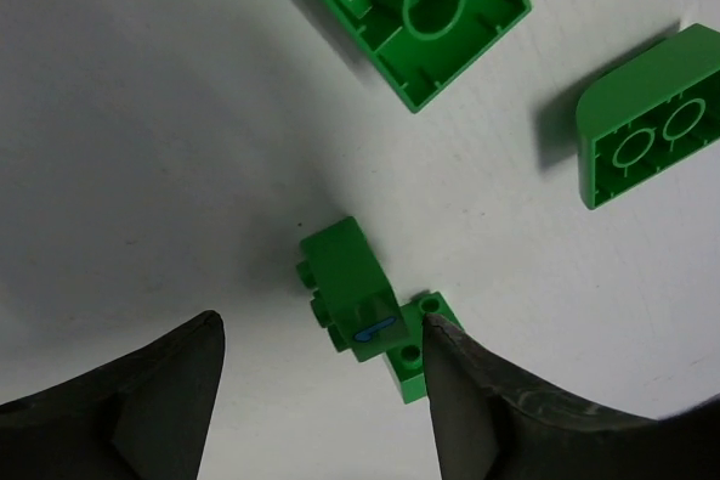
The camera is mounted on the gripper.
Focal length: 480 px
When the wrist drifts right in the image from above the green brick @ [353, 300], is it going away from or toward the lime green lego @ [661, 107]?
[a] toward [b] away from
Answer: a
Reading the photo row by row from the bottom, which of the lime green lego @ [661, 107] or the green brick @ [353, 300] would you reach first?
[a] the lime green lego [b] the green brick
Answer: b
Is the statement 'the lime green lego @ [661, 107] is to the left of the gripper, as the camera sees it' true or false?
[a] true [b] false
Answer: b
